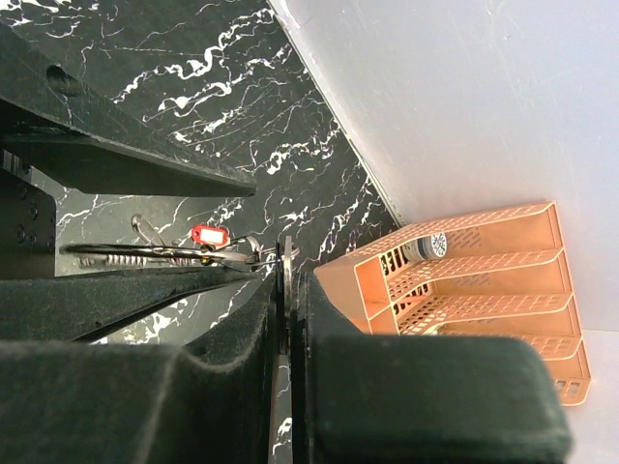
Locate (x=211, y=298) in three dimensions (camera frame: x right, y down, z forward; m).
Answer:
(-0.126, 0.080, 0.486)

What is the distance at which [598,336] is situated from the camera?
70.8cm

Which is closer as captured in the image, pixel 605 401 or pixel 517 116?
pixel 517 116

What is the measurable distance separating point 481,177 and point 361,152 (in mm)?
220

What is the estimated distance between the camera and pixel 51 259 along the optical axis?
14.6 centimetres

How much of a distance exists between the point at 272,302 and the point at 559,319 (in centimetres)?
71.4

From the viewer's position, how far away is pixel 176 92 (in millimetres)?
486

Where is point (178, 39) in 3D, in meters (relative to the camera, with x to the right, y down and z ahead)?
(-0.174, -0.259, 0.497)

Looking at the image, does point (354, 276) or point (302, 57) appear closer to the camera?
point (354, 276)

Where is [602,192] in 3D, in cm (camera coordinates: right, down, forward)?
(45.0, -6.6, 57.9)

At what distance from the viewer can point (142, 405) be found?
33 mm

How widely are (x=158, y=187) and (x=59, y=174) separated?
0.03 metres

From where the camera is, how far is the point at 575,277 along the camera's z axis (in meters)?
0.69

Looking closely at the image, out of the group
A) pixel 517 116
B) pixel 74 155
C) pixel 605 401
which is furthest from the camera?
pixel 605 401

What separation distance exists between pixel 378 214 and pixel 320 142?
0.618ft

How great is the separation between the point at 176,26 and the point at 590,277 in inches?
31.02

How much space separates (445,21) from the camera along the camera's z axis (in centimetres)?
53.8

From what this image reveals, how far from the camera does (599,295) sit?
0.69 metres

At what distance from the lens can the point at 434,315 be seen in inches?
28.15

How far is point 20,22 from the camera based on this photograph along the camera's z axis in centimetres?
38.0

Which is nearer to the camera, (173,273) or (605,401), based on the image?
(173,273)

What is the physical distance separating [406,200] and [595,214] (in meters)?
0.32

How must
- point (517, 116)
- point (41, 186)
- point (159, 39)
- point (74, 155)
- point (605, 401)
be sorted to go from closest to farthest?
point (74, 155) < point (41, 186) < point (159, 39) < point (517, 116) < point (605, 401)
